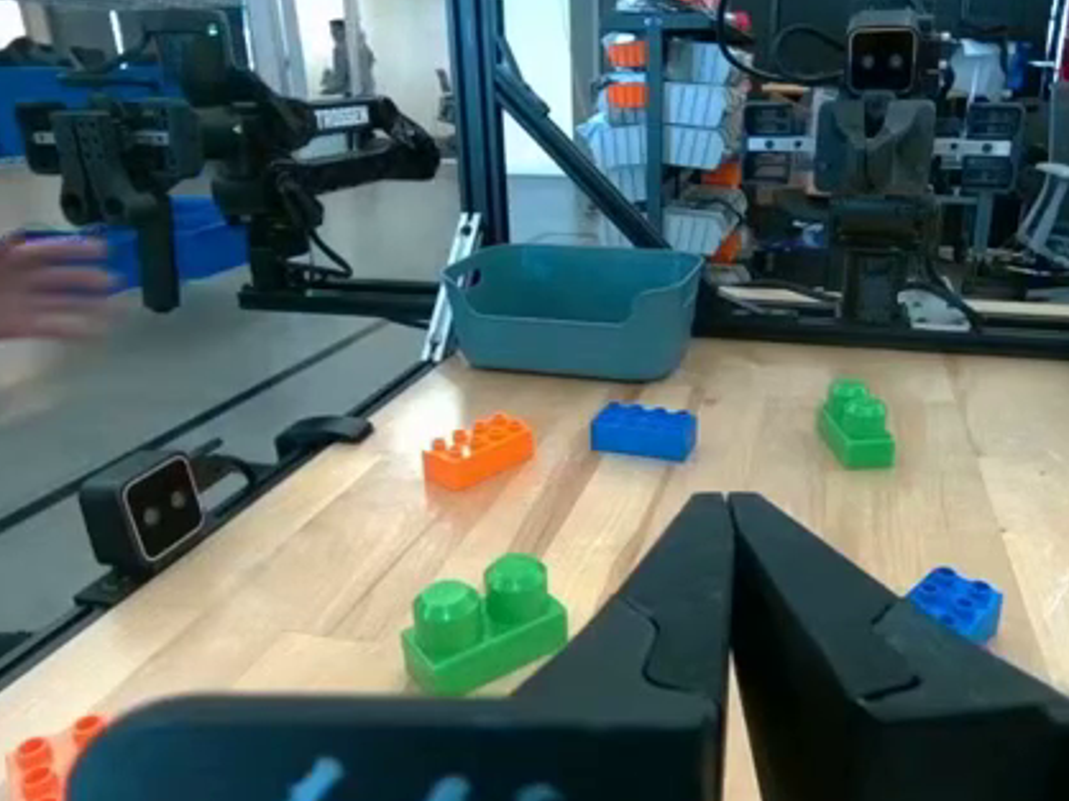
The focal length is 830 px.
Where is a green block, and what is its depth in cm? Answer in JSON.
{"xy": [471, 638], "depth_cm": 32.4}
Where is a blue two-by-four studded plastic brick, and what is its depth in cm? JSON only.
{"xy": [635, 431], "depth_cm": 51.4}
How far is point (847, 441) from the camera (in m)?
0.498
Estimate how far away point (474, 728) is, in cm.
3.4
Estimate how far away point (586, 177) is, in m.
0.718
